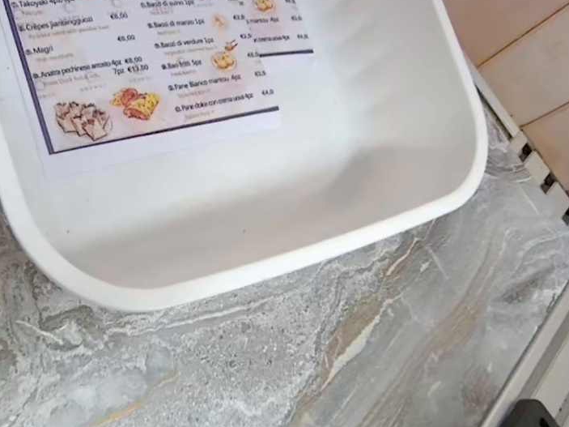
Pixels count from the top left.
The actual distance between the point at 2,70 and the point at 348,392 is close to 23.9 centimetres.
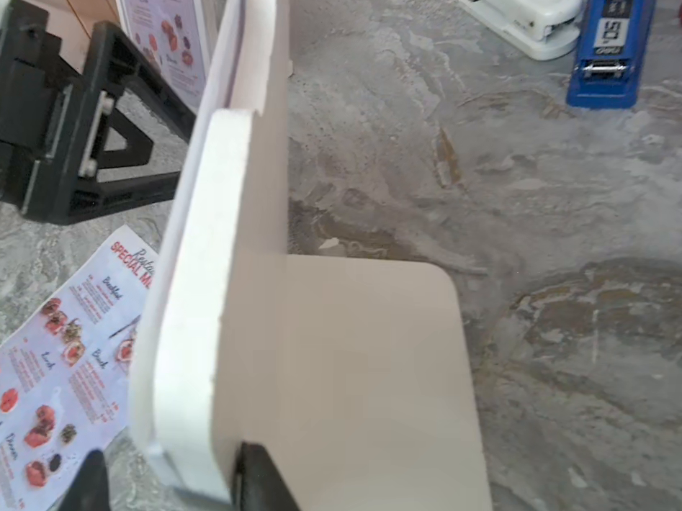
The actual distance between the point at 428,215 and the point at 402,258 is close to 3.4 centimetres.
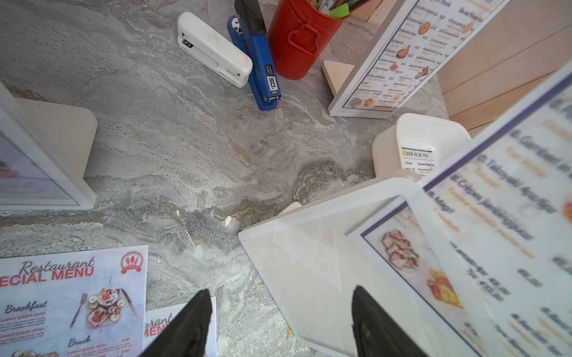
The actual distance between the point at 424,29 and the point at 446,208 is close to 28.3 centimetres.
